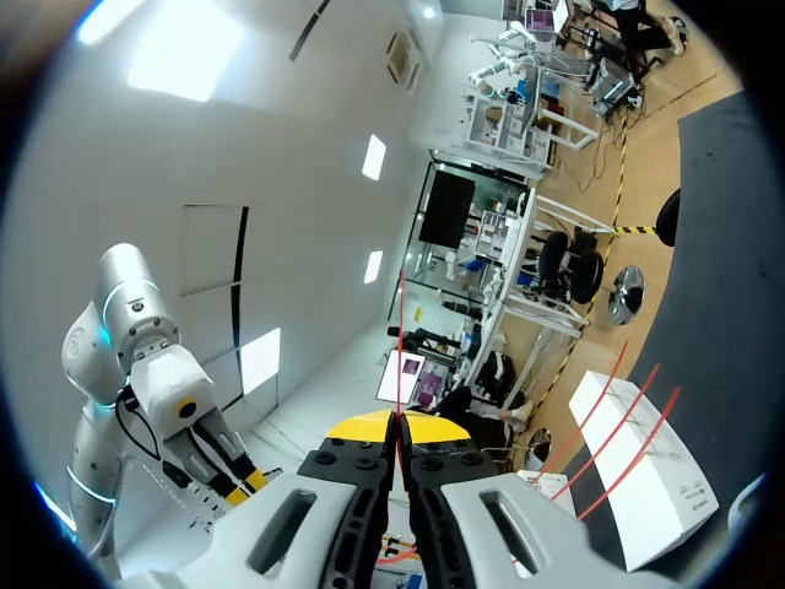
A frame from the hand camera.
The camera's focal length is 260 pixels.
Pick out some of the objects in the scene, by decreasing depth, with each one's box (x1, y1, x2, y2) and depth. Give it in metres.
- black monitor: [419, 171, 475, 249]; 1.971 m
- white table: [465, 189, 615, 409]; 1.717 m

